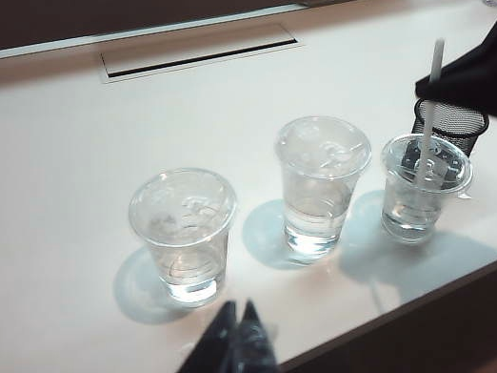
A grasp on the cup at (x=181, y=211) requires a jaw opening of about 8.3 cm.
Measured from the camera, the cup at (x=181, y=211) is 38.8 cm away.
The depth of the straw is 36.7 cm.
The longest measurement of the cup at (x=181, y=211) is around 13.2 cm.
